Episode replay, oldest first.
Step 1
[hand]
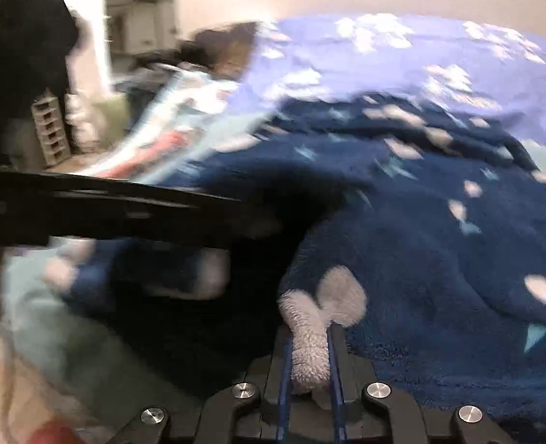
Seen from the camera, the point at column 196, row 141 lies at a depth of 0.765 m.
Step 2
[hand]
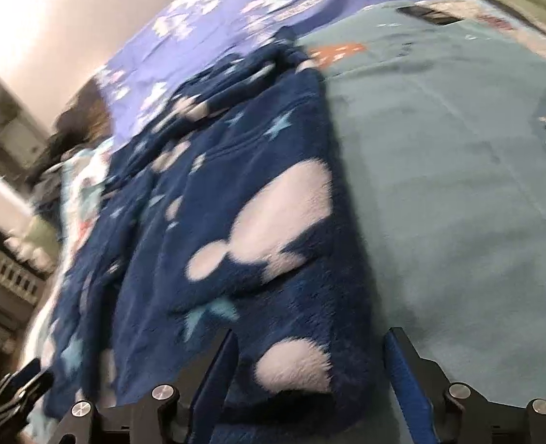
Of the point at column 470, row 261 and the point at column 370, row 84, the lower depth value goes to the point at column 470, row 261.
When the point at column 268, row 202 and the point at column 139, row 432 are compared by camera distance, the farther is the point at column 268, row 202.
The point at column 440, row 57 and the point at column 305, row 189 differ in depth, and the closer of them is the point at column 305, row 189.
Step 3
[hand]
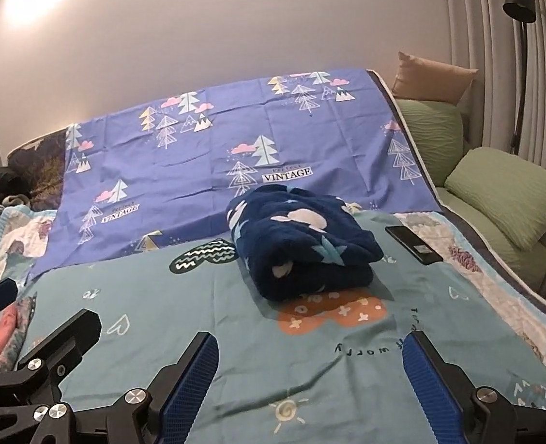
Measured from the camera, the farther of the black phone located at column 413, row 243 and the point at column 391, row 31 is the point at column 391, row 31.
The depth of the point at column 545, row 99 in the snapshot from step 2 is 0.160 m.
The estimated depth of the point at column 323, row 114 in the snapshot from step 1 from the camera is 0.415 m.
